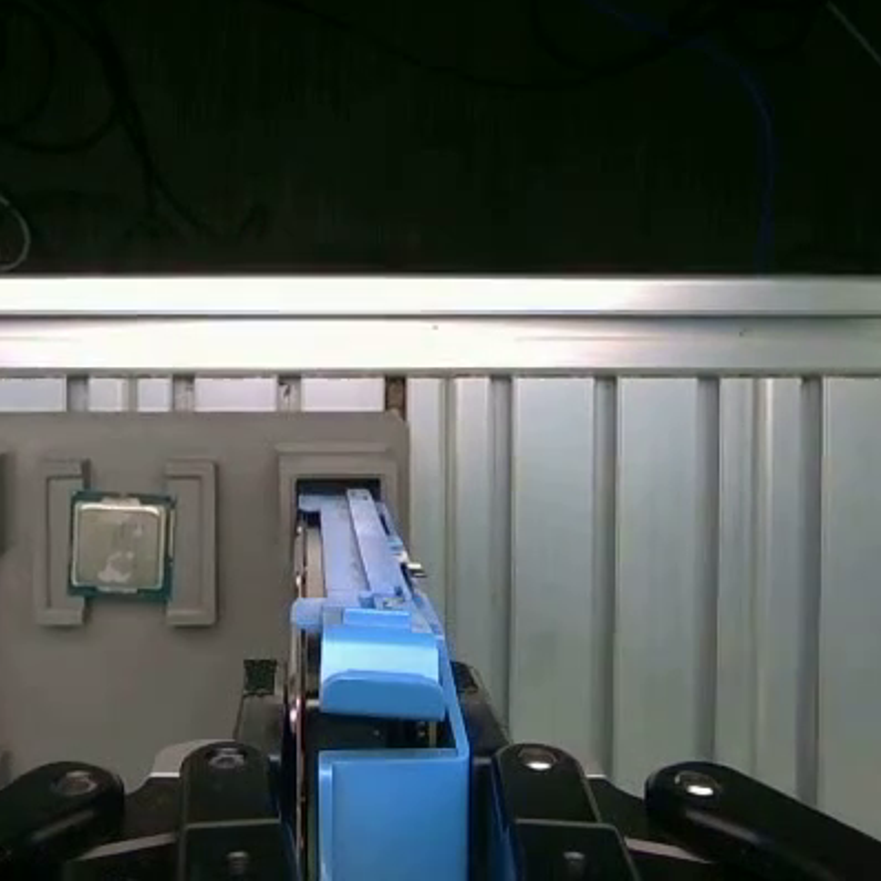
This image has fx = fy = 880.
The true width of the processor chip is 35 mm.
